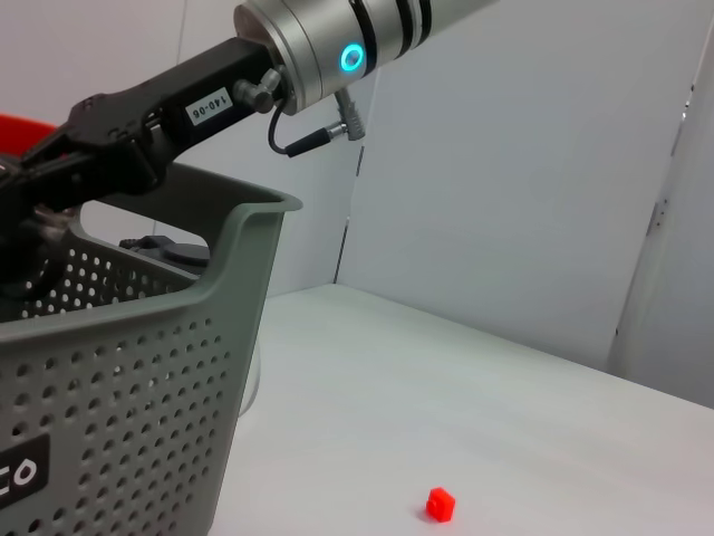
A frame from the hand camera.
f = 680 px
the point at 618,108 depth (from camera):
83.9 cm.
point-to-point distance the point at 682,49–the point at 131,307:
78.0 cm.
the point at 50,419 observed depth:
23.4 cm.
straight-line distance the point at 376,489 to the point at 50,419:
28.3 cm.
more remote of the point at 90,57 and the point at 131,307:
The point at 90,57.
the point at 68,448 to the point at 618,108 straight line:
77.9 cm.
